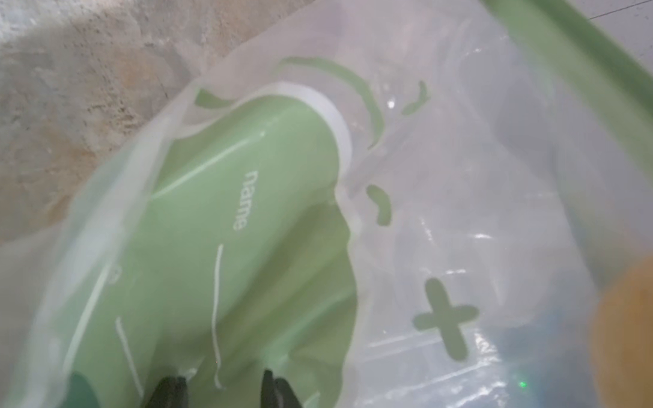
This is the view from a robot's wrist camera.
Of the spot at (113, 3) and the spot at (0, 79), the one in front from the camera's view is the spot at (0, 79).
The Euclidean distance from the spot at (206, 404) to the spot at (56, 89) measures 7.2 centimetres.
The spot at (37, 49) lies at a distance from the spot at (241, 402) of about 8.3 centimetres.
The estimated distance from the spot at (113, 3) to the spot at (0, 79) is 3.3 centimetres.
Measured from the camera, the spot at (241, 402) is 9.3 centimetres away.
The depth at the spot at (56, 89) is 6.9 centimetres.
Along the camera's viewing axis, the spot at (37, 49) is 6.6 centimetres out.
